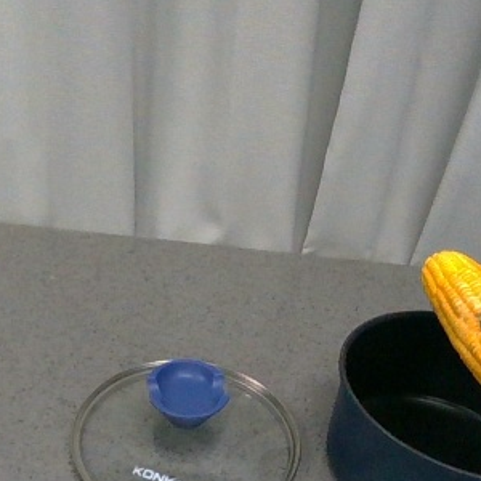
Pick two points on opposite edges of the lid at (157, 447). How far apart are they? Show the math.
Real span ≈ 16.7 cm
Edge pixels: (72, 447), (299, 447)
Span in the image = 299 − 72 = 227 px
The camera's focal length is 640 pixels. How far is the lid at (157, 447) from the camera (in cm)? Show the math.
Depth = focal length × real span ÷ span in the image = 640 × 16.7 ÷ 227 = 47.1 cm
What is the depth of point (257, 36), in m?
0.611
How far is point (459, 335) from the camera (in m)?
0.374
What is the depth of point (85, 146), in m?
0.696
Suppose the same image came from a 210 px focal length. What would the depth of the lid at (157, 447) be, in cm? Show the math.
Depth = focal length × real span ÷ span in the image = 210 × 16.7 ÷ 227 = 15.4 cm
